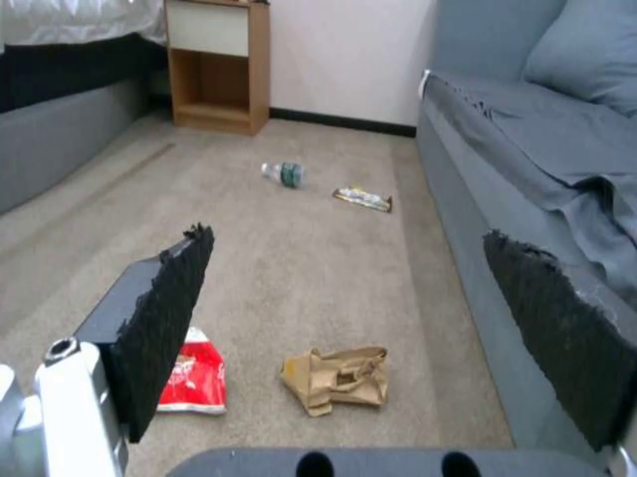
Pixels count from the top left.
How long would a straight line from the spot at pixel x=594, y=375 to the spot at pixel x=68, y=197 be, in inches? Just the number. 47.4
When you look at this photo, can you tell me which of the two, the spot at pixel x=320, y=82 or the spot at pixel x=322, y=250, is positioned farther away from the camera that took it? spot at pixel x=320, y=82
Tell me if the spot at pixel x=127, y=140 is beyond 30 inches from the camera. Answer yes or no. Yes
